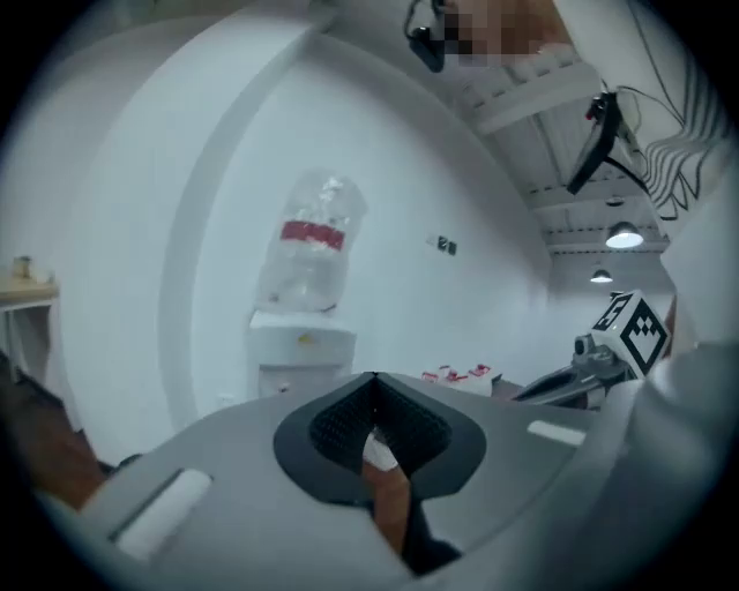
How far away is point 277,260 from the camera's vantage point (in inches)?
19.25

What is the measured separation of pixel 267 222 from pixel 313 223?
10.76 inches

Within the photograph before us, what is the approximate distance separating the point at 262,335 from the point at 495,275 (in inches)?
76.84

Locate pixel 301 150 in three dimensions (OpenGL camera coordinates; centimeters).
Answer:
(-30.8, 64.1, -61.9)

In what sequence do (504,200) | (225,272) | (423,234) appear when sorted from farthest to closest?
(504,200)
(423,234)
(225,272)

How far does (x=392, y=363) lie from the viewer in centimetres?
96.2

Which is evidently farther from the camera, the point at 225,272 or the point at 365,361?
the point at 365,361

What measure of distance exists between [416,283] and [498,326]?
1391 millimetres

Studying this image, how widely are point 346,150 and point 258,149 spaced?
419 millimetres

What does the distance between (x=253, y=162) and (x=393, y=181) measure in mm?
707

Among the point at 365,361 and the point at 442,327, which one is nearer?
the point at 365,361

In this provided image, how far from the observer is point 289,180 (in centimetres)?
61.7

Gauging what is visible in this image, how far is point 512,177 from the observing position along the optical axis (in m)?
1.565

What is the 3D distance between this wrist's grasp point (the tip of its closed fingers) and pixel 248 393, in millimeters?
463

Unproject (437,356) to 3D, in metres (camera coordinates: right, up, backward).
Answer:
(0.474, -0.449, -1.170)

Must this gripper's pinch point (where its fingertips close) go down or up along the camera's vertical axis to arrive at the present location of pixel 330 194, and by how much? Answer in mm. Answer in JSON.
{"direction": "up", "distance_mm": 377}

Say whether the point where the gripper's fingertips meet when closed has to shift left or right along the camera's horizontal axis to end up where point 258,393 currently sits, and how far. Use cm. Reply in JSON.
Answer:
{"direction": "left", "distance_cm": 30.8}

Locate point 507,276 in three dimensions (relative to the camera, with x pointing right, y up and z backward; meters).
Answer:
(1.582, 0.203, -1.718)

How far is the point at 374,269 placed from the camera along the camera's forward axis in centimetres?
86.1

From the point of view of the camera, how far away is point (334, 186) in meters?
0.517

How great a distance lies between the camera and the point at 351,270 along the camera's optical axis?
31.49 inches

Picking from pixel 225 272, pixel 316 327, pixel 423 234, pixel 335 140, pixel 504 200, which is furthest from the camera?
pixel 504 200

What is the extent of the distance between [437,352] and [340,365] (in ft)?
2.958

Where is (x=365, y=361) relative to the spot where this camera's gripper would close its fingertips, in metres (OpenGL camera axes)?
(-0.037, -0.302, -0.761)

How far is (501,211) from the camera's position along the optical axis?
5.295 ft

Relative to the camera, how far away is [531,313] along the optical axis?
7.462 feet
